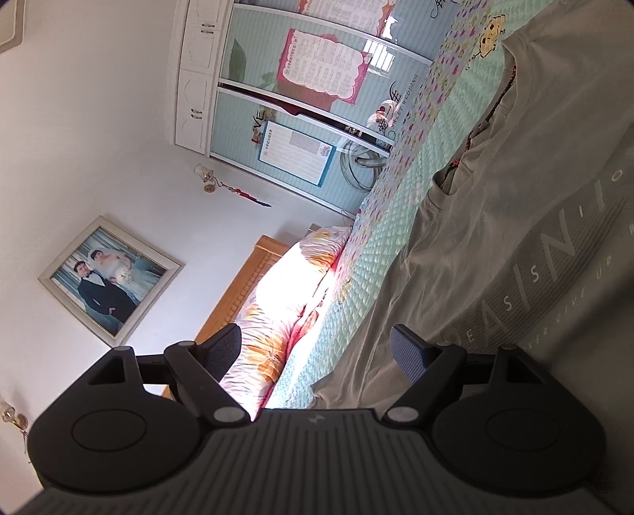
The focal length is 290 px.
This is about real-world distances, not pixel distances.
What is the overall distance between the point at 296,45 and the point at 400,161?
162.9 cm

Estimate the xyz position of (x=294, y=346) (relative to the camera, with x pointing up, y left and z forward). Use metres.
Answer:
(-0.340, 0.090, 1.100)

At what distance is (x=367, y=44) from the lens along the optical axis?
1602 millimetres

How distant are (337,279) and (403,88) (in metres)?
1.482

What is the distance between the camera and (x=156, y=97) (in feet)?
6.851

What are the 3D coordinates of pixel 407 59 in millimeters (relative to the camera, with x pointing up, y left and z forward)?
(1325, -598, 1587)

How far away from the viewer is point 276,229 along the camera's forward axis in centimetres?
232.1

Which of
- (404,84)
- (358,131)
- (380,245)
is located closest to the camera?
(380,245)

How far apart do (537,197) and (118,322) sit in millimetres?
1939

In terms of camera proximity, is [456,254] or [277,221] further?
[277,221]

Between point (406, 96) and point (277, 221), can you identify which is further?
point (277, 221)

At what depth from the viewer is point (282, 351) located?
1134 mm

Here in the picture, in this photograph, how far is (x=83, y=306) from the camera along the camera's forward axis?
4.655 feet

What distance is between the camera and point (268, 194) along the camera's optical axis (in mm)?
2539

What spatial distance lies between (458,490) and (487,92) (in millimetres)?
304

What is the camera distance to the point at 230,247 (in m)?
2.082

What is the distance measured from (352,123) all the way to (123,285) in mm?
1974

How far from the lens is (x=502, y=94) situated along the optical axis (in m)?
0.175

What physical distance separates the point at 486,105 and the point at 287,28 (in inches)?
83.28

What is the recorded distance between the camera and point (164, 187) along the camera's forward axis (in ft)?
7.293

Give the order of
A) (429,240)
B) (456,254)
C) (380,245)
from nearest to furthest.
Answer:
(456,254) → (429,240) → (380,245)

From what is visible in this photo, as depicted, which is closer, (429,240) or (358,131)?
(429,240)

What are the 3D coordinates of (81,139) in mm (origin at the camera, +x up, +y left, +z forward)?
(838, 1673, 1458)
